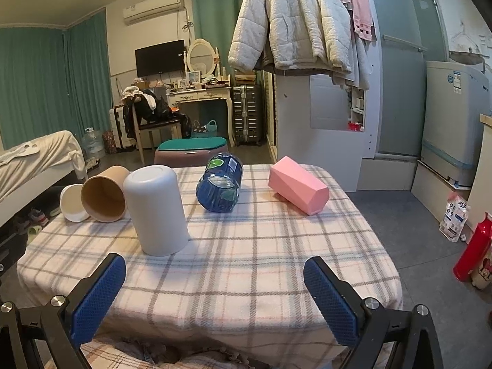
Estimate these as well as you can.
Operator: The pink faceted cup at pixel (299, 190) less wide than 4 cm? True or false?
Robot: False
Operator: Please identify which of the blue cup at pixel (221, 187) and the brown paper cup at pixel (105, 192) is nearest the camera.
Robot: The blue cup
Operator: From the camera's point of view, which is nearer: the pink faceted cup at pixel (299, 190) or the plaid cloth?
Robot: The plaid cloth
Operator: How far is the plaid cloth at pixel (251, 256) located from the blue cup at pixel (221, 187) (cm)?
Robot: 11.5 cm
